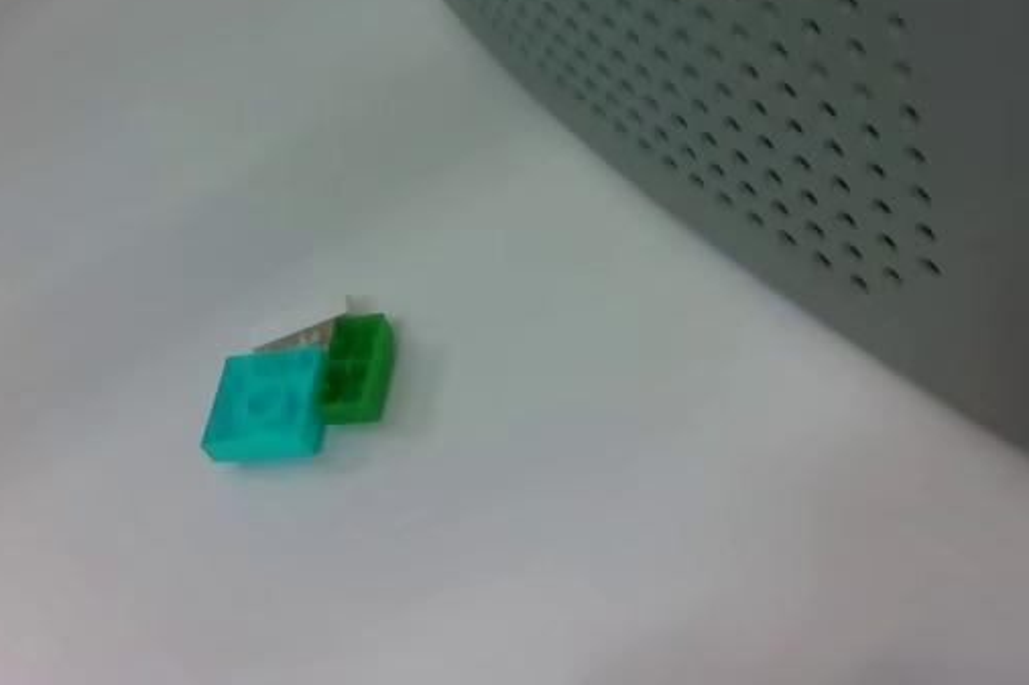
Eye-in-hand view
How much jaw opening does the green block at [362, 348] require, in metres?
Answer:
About 0.019 metres across.
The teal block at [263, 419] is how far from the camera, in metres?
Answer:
I'd say 0.342 metres.
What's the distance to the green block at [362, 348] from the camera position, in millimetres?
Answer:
The depth is 351 millimetres.
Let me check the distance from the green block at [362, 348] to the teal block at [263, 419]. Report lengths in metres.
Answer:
I'd say 0.034 metres.
